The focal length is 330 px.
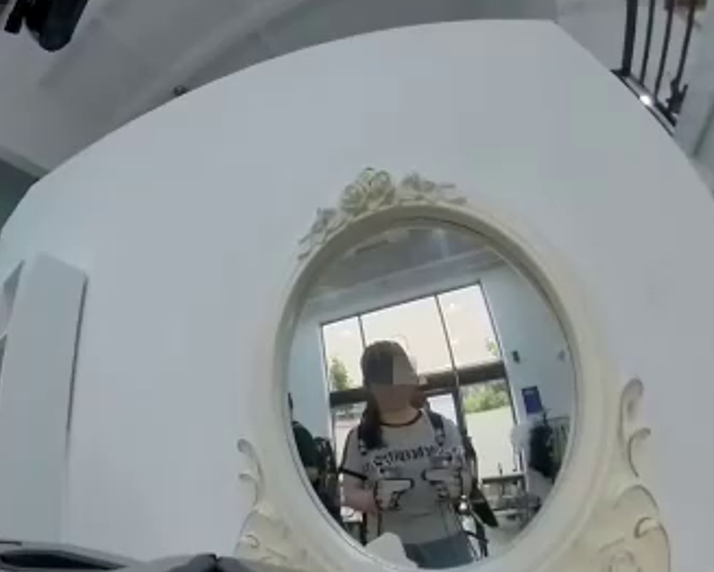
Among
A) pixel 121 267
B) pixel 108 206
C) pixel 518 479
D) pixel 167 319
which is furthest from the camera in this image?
pixel 108 206

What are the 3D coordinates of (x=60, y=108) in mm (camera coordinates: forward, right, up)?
(2957, -3251, 2536)

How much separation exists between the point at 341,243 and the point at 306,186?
0.699ft

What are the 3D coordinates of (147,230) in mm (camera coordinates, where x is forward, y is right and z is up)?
(943, -646, 218)

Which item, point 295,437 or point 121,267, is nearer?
point 295,437

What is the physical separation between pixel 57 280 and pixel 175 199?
0.53 m

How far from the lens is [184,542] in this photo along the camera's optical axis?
1.470 feet

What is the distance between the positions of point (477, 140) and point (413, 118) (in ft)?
0.49

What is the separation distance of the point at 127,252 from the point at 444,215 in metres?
0.94

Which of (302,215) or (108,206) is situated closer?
(302,215)

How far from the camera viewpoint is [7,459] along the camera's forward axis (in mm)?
456

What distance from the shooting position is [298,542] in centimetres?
39.6

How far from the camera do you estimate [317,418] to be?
1.746 feet

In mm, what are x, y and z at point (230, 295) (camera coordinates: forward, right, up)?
(697, -271, -13)

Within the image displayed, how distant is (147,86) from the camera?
359.5cm

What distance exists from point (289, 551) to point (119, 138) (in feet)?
6.49

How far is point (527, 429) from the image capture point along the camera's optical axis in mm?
456

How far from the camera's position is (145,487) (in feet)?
1.72

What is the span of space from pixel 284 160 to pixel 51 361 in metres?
0.93

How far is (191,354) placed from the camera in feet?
2.15

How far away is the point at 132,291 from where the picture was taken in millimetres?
833

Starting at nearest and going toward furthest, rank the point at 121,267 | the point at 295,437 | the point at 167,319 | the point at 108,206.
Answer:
1. the point at 295,437
2. the point at 167,319
3. the point at 121,267
4. the point at 108,206

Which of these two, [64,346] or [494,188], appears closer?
[494,188]
